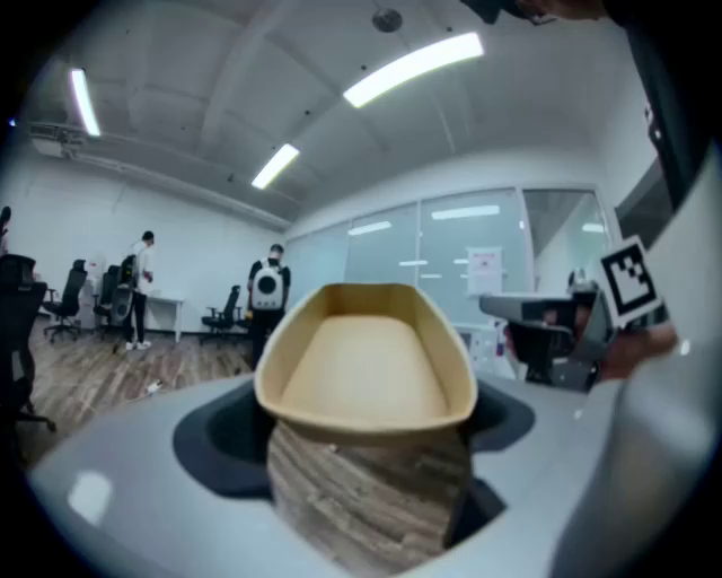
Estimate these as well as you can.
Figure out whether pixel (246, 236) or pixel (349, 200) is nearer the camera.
pixel (349, 200)
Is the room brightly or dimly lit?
Brightly lit by ceiling lights
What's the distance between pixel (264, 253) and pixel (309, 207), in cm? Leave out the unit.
143
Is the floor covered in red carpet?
No, it looks like wood
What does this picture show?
A fisheye view of an office with a tan, open-topped tray in front, people wearing backpacks, black chairs and a marker tag on a device at the right.
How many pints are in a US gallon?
Eight pints
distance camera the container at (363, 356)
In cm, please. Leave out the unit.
12
